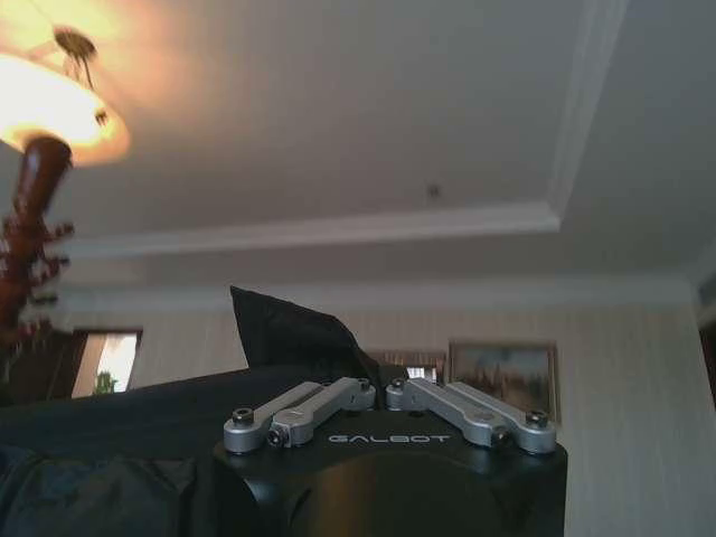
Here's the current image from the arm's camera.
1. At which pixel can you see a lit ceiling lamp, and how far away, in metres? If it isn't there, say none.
(63, 96), 1.5 m
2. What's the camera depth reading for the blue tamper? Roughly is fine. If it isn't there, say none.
none
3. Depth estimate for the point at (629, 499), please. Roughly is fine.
Depth: 2.9 m.
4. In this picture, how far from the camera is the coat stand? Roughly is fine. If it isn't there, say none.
Roughly 0.9 m.
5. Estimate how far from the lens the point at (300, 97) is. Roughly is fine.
2.0 m from the camera.
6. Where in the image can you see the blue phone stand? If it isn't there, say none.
none
